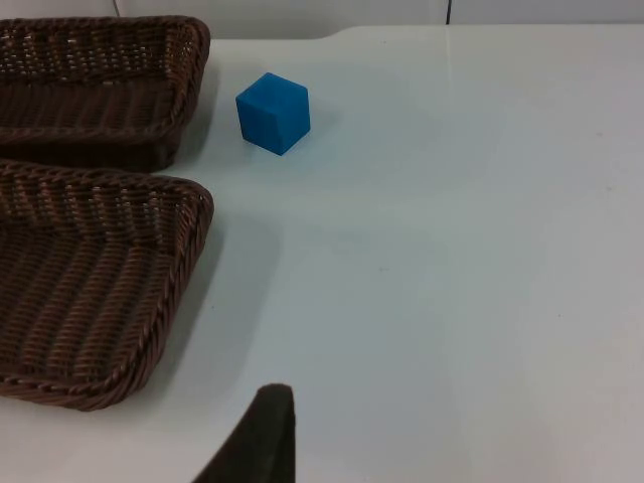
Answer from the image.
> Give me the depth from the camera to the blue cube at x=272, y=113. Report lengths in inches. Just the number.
21.8
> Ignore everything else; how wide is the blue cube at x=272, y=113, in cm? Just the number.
7.6
